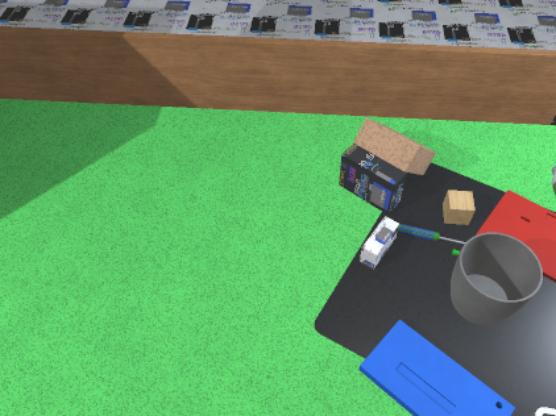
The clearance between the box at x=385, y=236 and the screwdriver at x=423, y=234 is 1.0 cm.
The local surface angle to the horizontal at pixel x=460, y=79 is 90 degrees.
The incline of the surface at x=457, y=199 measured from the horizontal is 0 degrees.
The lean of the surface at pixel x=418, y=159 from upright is 1 degree.
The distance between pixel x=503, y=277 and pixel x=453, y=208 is 14.2 cm.
